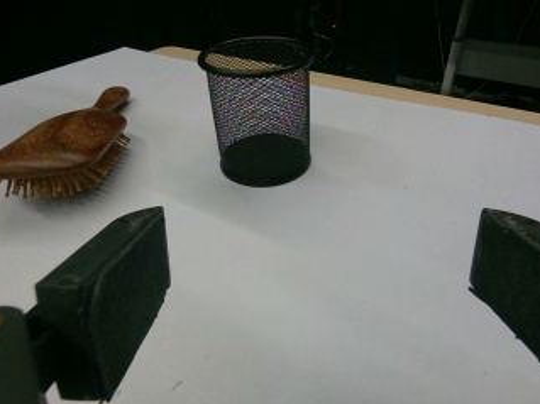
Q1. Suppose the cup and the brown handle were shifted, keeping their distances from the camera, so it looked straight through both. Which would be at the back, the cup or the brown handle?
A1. the brown handle

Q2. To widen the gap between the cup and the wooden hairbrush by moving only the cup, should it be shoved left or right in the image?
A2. right

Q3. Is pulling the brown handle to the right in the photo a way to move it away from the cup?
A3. no

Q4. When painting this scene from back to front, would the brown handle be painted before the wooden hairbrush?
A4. yes

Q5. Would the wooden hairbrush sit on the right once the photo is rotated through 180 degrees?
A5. yes

